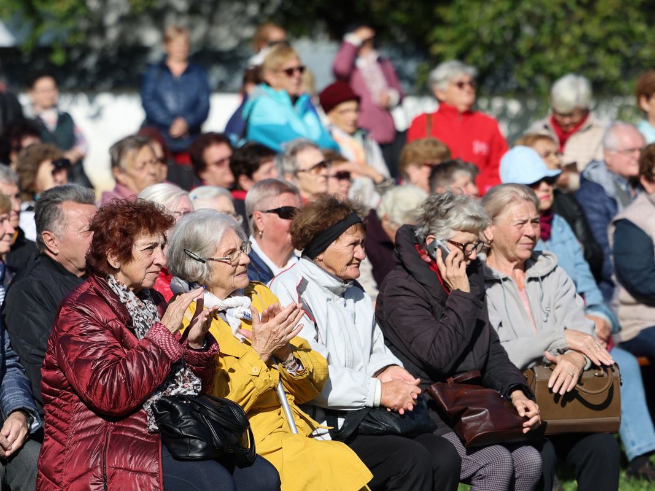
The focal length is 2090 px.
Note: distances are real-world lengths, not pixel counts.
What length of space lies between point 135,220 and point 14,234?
399 centimetres

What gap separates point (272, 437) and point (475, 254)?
2.32 meters

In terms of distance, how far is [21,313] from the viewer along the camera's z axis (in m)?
10.3

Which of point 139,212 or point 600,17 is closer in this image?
point 139,212

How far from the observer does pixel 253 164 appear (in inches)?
598

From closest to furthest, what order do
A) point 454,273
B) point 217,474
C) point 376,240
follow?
1. point 217,474
2. point 454,273
3. point 376,240

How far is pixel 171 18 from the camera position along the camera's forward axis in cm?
2949

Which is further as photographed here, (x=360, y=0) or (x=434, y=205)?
(x=360, y=0)

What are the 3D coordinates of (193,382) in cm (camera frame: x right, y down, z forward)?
(-56, 58, 881)

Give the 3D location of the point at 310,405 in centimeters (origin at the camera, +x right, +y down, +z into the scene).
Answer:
(-9, 79, 1035)

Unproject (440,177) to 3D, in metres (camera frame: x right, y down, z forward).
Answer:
(0.82, -0.50, 15.18)

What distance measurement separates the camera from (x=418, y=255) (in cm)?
1135

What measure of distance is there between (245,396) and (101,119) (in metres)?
18.7

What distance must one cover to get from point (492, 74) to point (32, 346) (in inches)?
686

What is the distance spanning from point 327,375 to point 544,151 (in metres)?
6.67

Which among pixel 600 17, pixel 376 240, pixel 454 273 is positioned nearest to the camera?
pixel 454 273

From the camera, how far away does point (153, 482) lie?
27.4ft

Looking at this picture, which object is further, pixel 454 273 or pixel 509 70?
pixel 509 70

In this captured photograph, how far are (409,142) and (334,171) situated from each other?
283 centimetres

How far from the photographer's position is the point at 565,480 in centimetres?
1325

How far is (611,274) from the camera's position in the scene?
15.7 m

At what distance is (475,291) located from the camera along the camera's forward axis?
36.3 ft

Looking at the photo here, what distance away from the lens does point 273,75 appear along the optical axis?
17.9 meters
